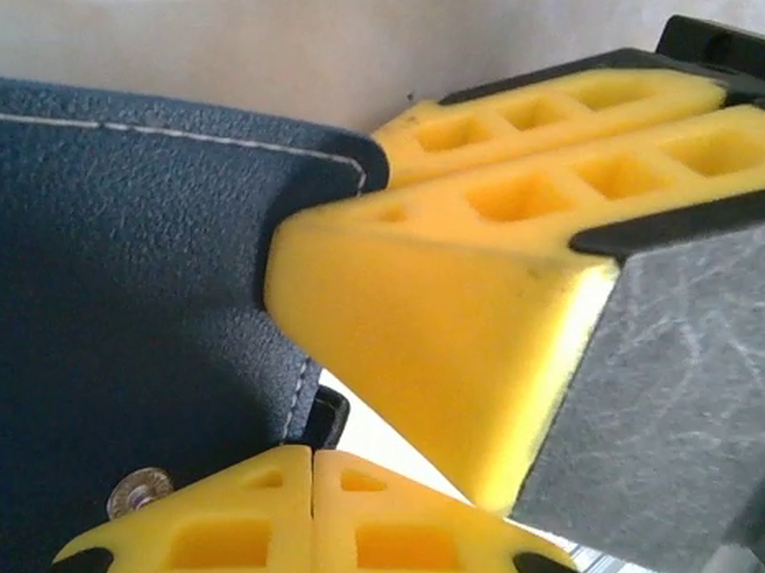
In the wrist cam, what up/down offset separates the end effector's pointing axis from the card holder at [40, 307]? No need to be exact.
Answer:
4 centimetres up
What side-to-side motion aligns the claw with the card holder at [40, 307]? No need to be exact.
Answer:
3 centimetres left
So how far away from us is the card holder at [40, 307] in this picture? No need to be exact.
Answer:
7 centimetres
